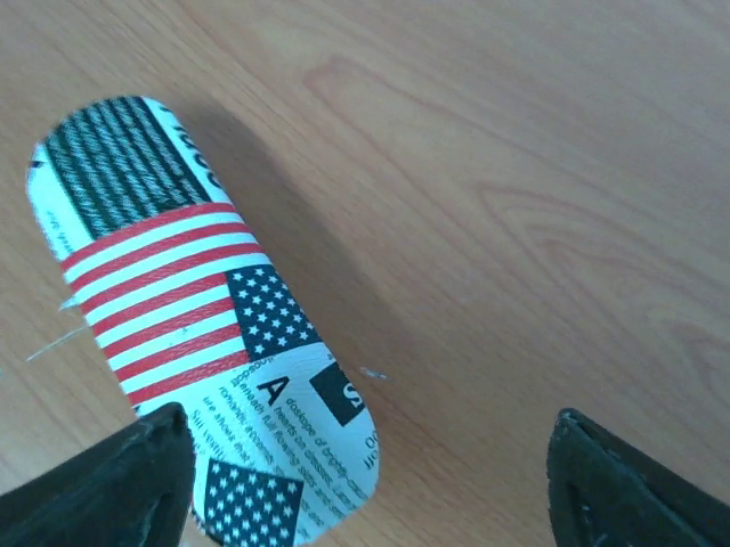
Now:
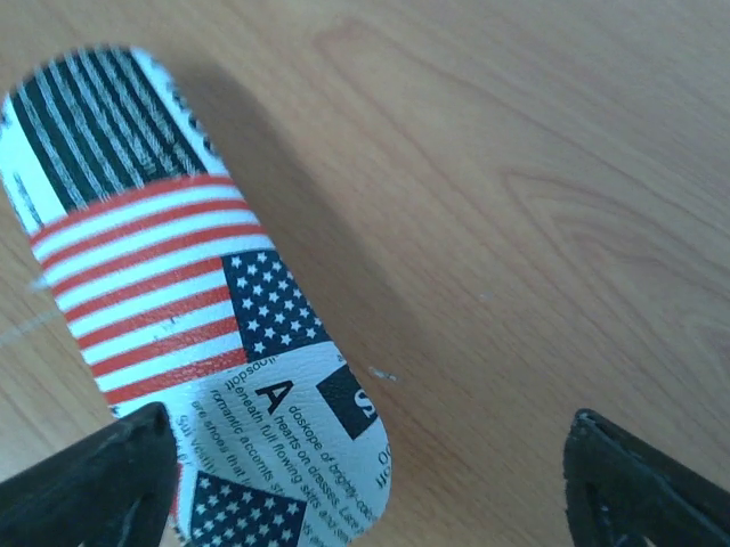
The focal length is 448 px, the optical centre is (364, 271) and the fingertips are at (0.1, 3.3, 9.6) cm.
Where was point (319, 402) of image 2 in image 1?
[312, 395]
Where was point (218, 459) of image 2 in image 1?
[226, 447]
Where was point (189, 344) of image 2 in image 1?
[200, 349]
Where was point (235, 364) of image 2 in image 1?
[239, 364]
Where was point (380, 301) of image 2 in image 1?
[369, 308]
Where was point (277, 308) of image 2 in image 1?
[274, 315]
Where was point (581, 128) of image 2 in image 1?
[549, 144]
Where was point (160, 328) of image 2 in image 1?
[174, 336]
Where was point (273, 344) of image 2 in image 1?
[271, 346]
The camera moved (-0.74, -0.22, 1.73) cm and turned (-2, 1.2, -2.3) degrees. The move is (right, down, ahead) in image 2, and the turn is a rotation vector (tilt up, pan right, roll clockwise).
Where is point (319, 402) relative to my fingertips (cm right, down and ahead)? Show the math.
In image 1: (312, 395)
Lens distortion: small
With the camera's turn undone = (312, 395) rotated by (2, -1.2, 2.3) degrees = (298, 376)
Disparity in y = 376 - 402 = -26 px
Pixels from centre = 376 - 271 = 105 px
Depth = (focal length · move down - pixels from centre · move ahead) / disparity = (448 · (-0.22) - 105 · 1.73) / (-26) = (-98.56 - 181.65) / (-26) = -280.21 / (-26) = 10.8 cm
Right of the camera = (x - centre x) · depth / focal length = (319 - 364) · 10.8 / 448 = -1.1 cm
Down from the camera = (y - centre y) · depth / focal length = (402 - 271) · 10.8 / 448 = 3.2 cm
Offset = (right, down, depth) - fingertips = (-1.1, 3.2, 10.8) - (0.1, 3.3, 9.6) = (-1.2, -0.1, 1.2) cm
Would closing now pinch that exact spot? maybe
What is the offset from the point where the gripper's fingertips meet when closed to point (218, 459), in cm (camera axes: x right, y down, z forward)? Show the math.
In image 1: (226, 447)
Lens distortion: small
With the camera's turn undone = (226, 447) rotated by (2, -1.2, 2.3) degrees = (211, 425)
Disparity in y = 425 - 459 = -34 px
Pixels from centre = 425 - 271 = 154 px
Depth = (focal length · move down - pixels from centre · move ahead) / disparity = (448 · (-0.22) - 154 · 1.73) / (-34) = (-98.56 - 266.42) / (-34) = -364.98 / (-34) = 10.7 cm
Right of the camera = (x - centre x) · depth / focal length = (218 - 364) · 10.7 / 448 = -3.5 cm
Down from the camera = (y - centre y) · depth / focal length = (459 - 271) · 10.7 / 448 = 4.5 cm
Offset = (right, down, depth) - fingertips = (-3.5, 4.5, 10.7) - (0.1, 3.3, 9.6) = (-3.6, 1.2, 1.1) cm
Would closing now pinch that exact spot? maybe
